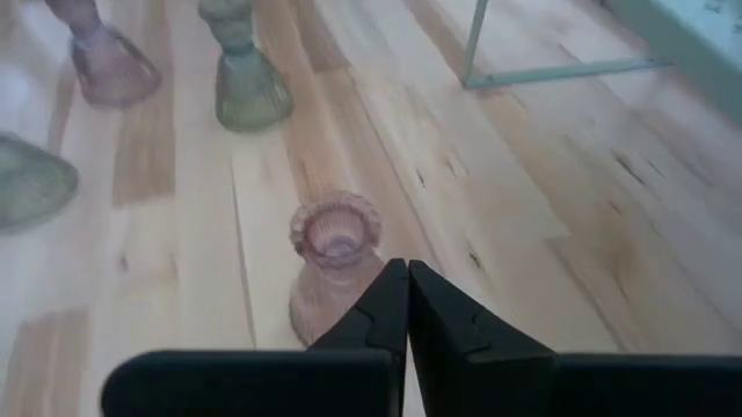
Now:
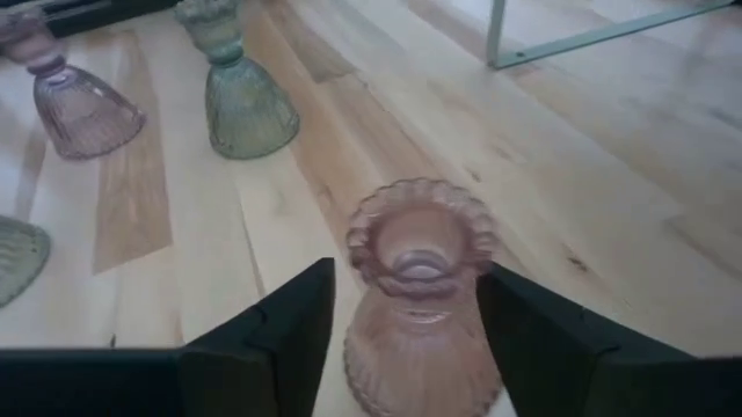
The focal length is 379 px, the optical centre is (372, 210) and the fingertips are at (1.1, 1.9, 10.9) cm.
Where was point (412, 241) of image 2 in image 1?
[337, 229]
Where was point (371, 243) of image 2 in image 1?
[309, 226]
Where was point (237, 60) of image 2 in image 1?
[247, 52]
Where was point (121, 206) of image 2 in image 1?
[135, 155]
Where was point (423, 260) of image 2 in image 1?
[341, 241]
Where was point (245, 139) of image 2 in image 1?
[243, 115]
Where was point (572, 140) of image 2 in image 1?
[505, 164]
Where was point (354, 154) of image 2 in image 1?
[331, 141]
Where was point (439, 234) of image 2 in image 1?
[354, 227]
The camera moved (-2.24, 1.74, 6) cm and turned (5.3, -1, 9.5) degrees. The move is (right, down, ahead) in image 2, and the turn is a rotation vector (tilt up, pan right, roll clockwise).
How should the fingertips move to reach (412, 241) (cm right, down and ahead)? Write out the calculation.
Match in image 1: (337, 229)
Lens distortion: small
With the camera's turn undone = (337, 229) rotated by (-5.3, 1, -9.5) degrees = (350, 269)
Parallax in x = 350 - 412 = -62 px
Pixels from centre = 350 - 372 = -22 px
Depth = (focal length * move right - pixels from centre * move ahead) / parallax = (379 * (-2.24) - (-22) * 6) / (-62) = (-848.96 - (-132)) / (-62) = -716.96 / (-62) = 11.6 cm
Right of the camera = (x - centre x) * depth / focal length = (412 - 372) * 11.6 / 379 = 1.2 cm
Down from the camera = (y - centre y) * depth / focal length = (241 - 210) * 11.6 / 379 = 0.9 cm
Offset = (right, down, depth) - fingertips = (1.2, 0.9, 11.6) - (1.1, 1.9, 10.9) = (0.1, -1.0, 0.7) cm
Between the fingers? maybe
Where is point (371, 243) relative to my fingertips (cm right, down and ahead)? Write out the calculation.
Match in image 1: (309, 226)
Lens distortion: small
With the camera's turn undone = (309, 226) rotated by (-5.3, 1, -9.5) degrees = (322, 271)
Parallax in x = 322 - 371 = -49 px
Pixels from centre = 322 - 372 = -50 px
Depth = (focal length * move right - pixels from centre * move ahead) / parallax = (379 * (-2.24) - (-50) * 6) / (-49) = (-848.96 - (-300)) / (-49) = -548.96 / (-49) = 11.2 cm
Right of the camera = (x - centre x) * depth / focal length = (371 - 372) * 11.2 / 379 = 0.0 cm
Down from the camera = (y - centre y) * depth / focal length = (243 - 210) * 11.2 / 379 = 1.0 cm
Offset = (right, down, depth) - fingertips = (0.0, 1.0, 11.2) - (1.1, 1.9, 10.9) = (-1.1, -0.9, 0.3) cm
Between the fingers? maybe
